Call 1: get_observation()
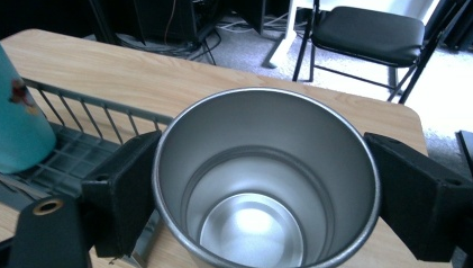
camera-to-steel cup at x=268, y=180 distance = 5.1 inches
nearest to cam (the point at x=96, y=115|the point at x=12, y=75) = the point at x=12, y=75
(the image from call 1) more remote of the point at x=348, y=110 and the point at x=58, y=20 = the point at x=58, y=20
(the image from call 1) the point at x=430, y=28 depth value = 52.9 inches
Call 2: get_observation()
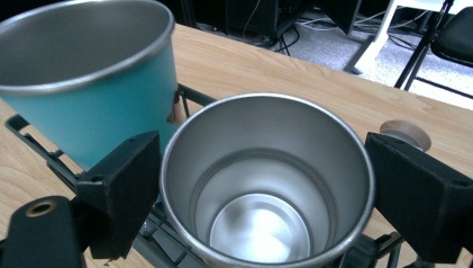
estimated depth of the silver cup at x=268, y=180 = 5.1 inches
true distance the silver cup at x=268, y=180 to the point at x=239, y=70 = 10.4 inches
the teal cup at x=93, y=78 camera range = 3.3 inches
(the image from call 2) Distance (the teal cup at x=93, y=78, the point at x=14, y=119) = 4.6 inches
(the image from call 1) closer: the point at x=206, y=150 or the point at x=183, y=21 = the point at x=206, y=150
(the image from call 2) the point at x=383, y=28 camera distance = 58.5 inches
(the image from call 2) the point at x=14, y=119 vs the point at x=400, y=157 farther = the point at x=14, y=119
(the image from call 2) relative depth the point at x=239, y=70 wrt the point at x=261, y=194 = 9.1 inches
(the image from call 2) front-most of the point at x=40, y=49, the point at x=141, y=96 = the point at x=141, y=96
